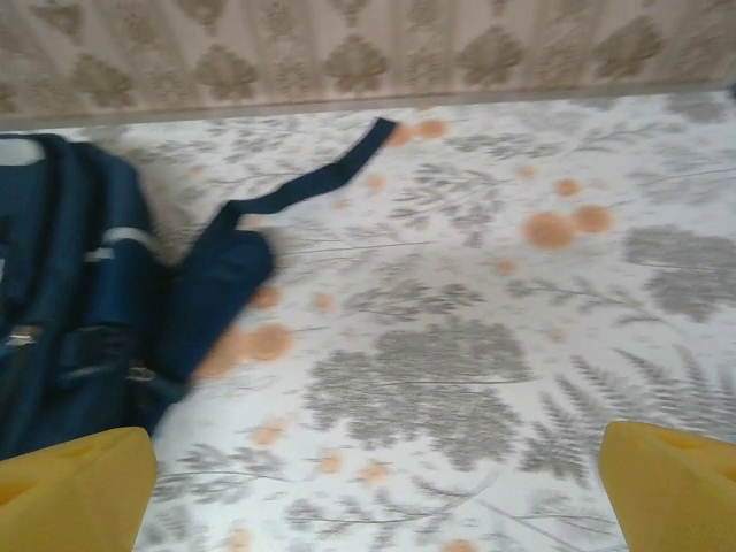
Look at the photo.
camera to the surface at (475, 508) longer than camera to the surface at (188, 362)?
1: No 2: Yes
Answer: 1
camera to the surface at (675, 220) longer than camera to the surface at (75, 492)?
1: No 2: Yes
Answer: 2
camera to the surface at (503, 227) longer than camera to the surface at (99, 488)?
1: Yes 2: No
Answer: 1
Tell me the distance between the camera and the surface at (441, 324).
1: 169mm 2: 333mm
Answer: 2
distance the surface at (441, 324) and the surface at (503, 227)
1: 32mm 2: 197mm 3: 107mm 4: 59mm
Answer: 3
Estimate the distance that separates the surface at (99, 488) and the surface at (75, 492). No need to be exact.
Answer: 6mm
